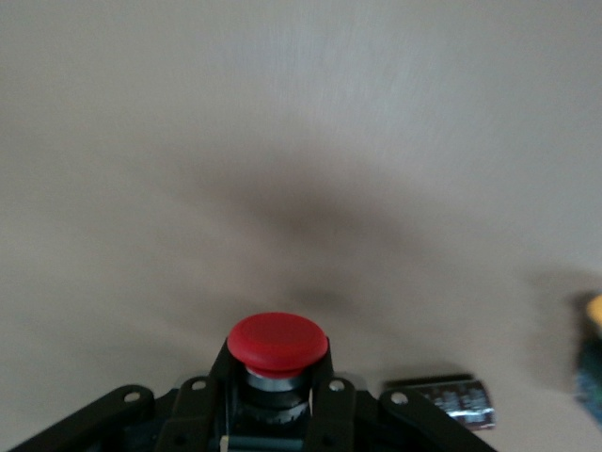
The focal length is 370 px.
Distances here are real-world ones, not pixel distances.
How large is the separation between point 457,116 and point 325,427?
177mm

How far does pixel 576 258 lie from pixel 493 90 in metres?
0.112

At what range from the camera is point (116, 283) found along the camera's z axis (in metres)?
0.244

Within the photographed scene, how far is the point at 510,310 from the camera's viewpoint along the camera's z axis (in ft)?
0.748

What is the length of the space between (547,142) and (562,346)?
0.130 meters

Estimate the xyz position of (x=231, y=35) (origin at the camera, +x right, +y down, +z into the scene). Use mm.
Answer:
(-40, -106, 200)

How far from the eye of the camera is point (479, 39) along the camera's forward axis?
191mm

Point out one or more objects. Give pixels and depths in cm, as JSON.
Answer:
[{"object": "red-capped button", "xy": [278, 343], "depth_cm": 13.4}]

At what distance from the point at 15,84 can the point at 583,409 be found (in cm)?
41.5

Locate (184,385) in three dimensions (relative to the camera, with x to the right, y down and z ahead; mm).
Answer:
(-39, 51, 118)

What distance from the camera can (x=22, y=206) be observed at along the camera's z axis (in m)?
0.236

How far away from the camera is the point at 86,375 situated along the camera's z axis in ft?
0.870

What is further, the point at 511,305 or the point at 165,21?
the point at 511,305

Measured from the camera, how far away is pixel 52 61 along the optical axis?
211mm

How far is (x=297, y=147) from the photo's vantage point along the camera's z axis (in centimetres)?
21.3

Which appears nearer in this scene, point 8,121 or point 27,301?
point 8,121

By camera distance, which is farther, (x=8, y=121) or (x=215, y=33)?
(x=8, y=121)

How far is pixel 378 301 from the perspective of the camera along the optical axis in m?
0.233
